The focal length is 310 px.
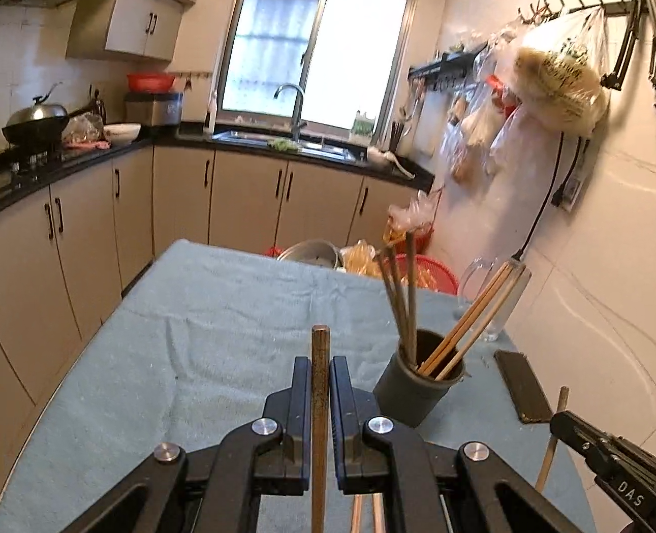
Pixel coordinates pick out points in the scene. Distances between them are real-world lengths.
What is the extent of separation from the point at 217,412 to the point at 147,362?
0.364 feet

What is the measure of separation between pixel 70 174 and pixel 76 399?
0.947 metres

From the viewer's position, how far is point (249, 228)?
1.571 m

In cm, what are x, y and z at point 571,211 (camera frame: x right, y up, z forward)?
(55.5, 13.5, 54.3)

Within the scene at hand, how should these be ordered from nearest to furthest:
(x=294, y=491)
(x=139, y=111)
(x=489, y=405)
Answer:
(x=294, y=491)
(x=489, y=405)
(x=139, y=111)

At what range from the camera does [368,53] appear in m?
1.690

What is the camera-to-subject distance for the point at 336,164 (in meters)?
1.414

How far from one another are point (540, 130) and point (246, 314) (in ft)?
2.577

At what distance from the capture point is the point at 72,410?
0.219 m

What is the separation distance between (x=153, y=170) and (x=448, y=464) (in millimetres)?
1717

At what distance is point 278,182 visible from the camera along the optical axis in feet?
4.768

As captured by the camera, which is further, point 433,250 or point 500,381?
point 433,250

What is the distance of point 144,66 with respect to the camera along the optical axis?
1483 millimetres

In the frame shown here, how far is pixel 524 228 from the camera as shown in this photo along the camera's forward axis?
2.361 ft

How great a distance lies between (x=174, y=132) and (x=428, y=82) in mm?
1442

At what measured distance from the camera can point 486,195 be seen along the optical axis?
94.3 centimetres

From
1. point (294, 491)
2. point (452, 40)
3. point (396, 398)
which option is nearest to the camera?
point (294, 491)

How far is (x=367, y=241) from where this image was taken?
160.0 centimetres

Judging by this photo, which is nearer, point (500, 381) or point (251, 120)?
point (500, 381)

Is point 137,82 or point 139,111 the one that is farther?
point 137,82

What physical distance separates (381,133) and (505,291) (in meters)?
1.829

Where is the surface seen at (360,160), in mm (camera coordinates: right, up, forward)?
(170, 546, 1542)

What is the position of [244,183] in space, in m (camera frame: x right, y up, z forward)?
(-0.402, 0.410, 1.450)
